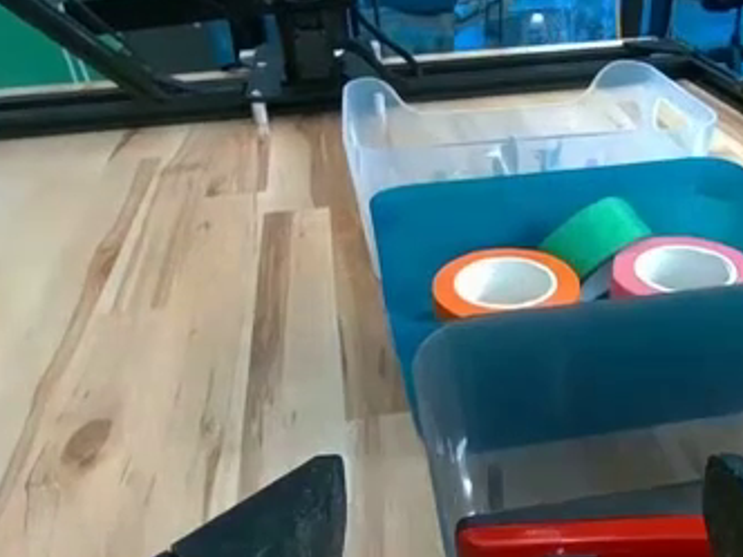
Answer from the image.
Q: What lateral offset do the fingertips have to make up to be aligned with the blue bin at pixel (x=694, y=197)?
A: Right 4.1 in
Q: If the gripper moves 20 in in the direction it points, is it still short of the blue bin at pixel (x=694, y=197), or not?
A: No
